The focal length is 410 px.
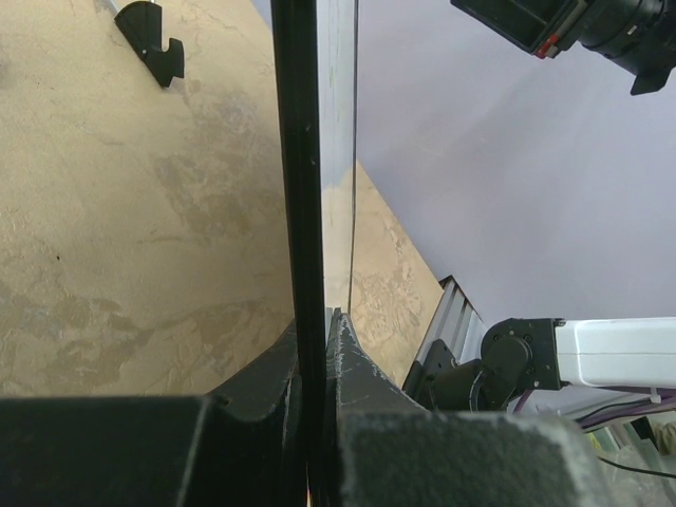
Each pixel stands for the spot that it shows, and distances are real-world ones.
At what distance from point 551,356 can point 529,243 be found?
324 mm

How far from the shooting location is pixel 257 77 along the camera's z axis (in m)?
0.522

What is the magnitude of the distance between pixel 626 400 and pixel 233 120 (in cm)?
67.5

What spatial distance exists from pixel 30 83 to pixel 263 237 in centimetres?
19.4

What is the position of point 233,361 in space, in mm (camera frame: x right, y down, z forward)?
(-76, 71, 280)

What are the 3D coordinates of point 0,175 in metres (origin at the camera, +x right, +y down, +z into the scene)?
(-0.187, -0.044, 0.221)

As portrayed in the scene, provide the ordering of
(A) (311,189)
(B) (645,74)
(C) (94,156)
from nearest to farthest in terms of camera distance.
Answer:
(A) (311,189) → (C) (94,156) → (B) (645,74)

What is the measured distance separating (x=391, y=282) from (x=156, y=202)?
1.026ft

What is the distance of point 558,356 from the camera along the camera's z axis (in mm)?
355

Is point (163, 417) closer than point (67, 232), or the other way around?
point (163, 417)

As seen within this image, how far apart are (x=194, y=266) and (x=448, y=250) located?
485 millimetres

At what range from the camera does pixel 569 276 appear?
0.635 meters

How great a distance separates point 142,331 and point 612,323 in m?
0.357

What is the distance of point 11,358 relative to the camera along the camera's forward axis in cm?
18.5

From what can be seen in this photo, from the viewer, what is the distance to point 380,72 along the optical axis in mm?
633

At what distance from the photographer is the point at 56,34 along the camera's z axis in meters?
0.300

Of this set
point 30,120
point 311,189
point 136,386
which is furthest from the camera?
point 30,120

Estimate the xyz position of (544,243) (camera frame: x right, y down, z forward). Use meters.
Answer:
(0.308, -0.021, 0.633)

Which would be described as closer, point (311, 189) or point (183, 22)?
point (311, 189)

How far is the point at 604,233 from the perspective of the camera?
59.9 cm

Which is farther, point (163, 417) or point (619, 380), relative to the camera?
point (619, 380)

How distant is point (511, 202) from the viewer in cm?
63.0

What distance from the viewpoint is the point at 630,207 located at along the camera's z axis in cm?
57.5
